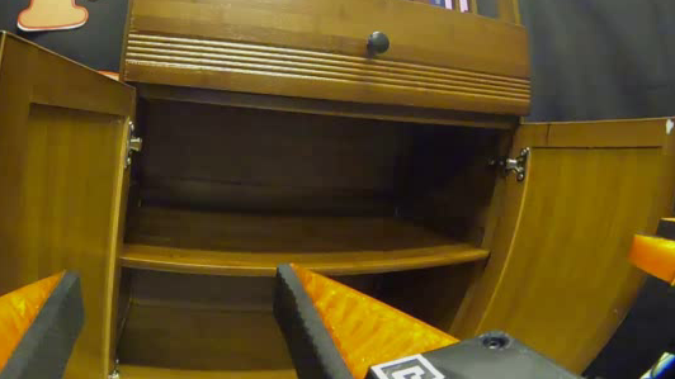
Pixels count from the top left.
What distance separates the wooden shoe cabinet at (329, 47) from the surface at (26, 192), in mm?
It comes to 365 mm.
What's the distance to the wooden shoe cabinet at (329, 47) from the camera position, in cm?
Looks like 44.0 cm.
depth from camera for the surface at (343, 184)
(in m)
It's roughly 0.913 m from the lens.
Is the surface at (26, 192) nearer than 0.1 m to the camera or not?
nope
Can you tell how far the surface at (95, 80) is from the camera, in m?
About 0.256 m.
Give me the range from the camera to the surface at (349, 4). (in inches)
Approximately 17.4 in.
